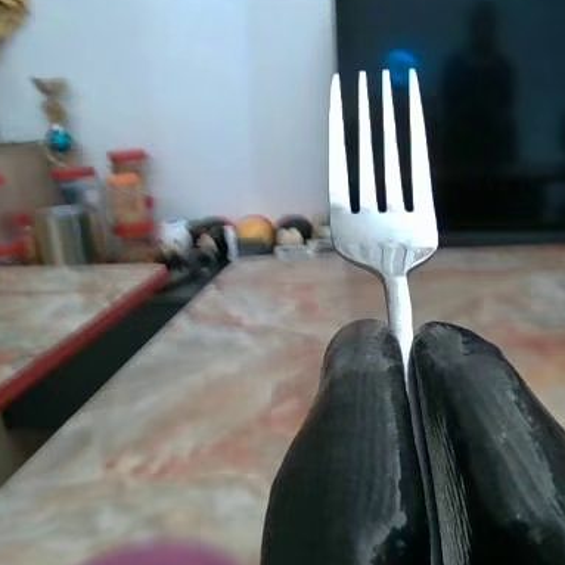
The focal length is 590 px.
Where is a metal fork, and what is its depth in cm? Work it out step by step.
Location: (390, 242)
Edges: (331, 227), (435, 214)
Apparent span = √((435 - 331)² + (227 - 214)²) = 105 px
True span ≈ 2.2 cm
Distance from the camera = focal length × true span / apparent span = 590 × 2.2 / 105 = 12.4 cm
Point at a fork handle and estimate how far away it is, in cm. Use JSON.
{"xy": [396, 285], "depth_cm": 11.6}
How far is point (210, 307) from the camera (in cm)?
72.4
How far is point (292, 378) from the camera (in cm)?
50.7
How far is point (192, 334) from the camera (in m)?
0.633
